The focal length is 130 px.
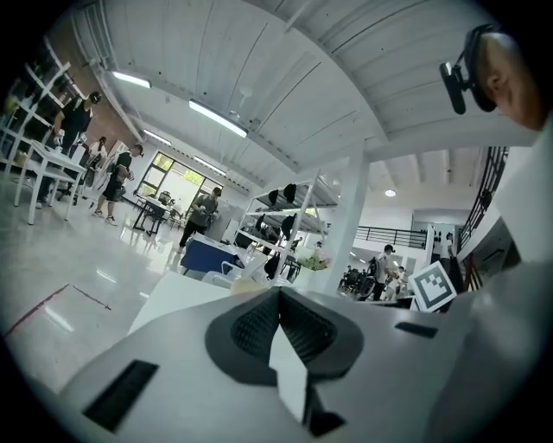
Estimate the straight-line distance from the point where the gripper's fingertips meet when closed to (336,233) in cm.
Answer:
138.7

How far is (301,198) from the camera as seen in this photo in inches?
74.81

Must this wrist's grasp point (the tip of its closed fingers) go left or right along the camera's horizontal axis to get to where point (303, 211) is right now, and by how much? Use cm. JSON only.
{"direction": "right", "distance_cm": 26.3}

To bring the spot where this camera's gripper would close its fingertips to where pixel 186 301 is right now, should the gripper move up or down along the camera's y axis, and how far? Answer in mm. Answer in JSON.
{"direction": "down", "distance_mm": 201}

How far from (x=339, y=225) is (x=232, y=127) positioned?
87.57 inches

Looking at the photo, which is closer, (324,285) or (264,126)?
(324,285)

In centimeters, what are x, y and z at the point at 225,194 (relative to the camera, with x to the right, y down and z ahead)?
(-183.6, -102.2, 449.2)

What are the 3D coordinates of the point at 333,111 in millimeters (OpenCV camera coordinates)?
(750, -1478, 1338)

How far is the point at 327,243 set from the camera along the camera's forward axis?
4.517 feet

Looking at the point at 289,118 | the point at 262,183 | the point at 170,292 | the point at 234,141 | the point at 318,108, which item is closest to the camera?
the point at 170,292

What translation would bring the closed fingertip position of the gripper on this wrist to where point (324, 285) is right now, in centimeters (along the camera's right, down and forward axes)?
(47.0, 57.5, 107.7)

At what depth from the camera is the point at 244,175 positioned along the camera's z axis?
4057 mm

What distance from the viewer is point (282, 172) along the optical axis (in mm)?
3408

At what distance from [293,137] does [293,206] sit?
1.266 metres

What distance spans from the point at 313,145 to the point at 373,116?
118.5 cm

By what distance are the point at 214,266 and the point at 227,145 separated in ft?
9.945

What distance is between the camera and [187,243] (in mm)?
1517

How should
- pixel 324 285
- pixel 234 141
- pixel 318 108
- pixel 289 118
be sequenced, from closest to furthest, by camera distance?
pixel 324 285, pixel 318 108, pixel 289 118, pixel 234 141

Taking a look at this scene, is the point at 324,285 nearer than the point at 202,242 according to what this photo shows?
Yes

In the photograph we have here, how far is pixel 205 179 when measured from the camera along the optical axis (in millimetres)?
4190

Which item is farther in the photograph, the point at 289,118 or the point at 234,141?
the point at 234,141

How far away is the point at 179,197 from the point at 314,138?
4682 millimetres

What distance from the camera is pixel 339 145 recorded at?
1.846 metres

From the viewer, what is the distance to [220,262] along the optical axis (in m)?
1.730

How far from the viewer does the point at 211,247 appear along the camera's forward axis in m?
1.663

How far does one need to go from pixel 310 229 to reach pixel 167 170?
5.557m

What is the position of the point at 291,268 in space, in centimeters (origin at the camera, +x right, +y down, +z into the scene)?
(44.6, 137.6, 372.8)
